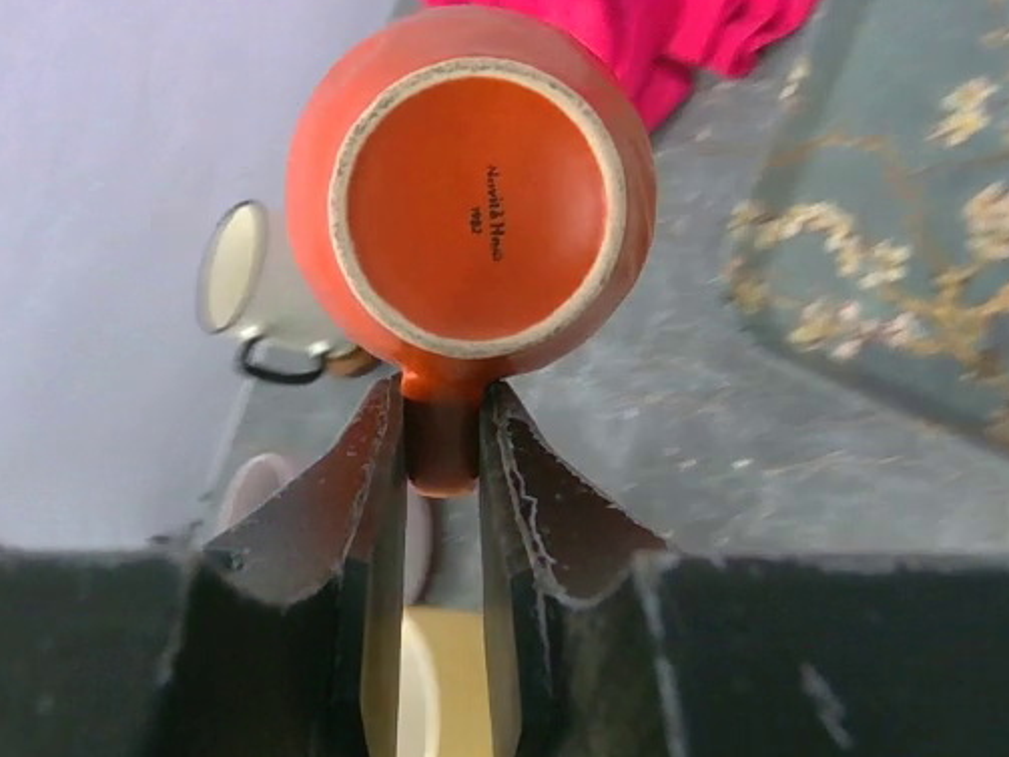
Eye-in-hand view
The orange cup located at (472, 185) sits 109 mm from the camera.
Width-wise, the orange cup located at (472, 185) comes in at 48 mm.
